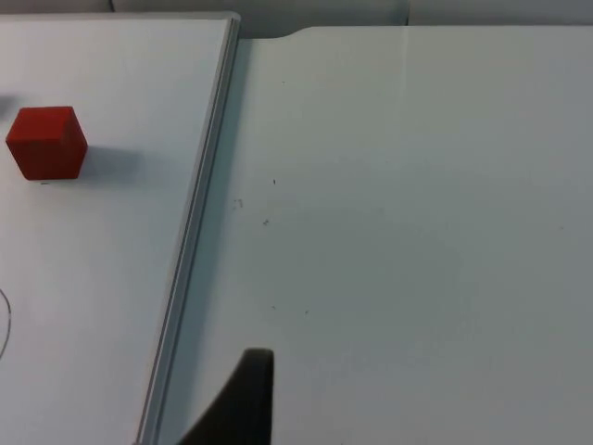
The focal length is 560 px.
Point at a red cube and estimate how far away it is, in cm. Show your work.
Location: (46, 141)
Endpoints: (45, 108), (47, 179)
Size in the image = √((47 − 45)² + (179 − 108)²) = 71 px
Real size ≈ 6.6 cm
Distance from the camera = focal length × real size / size in the image = 560 × 6.6 / 71 = 52.1 cm
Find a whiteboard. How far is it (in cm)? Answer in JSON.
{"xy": [91, 245], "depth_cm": 48.8}
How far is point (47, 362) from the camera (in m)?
0.417
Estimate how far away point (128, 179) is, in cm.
54.0
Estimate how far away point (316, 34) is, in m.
0.710
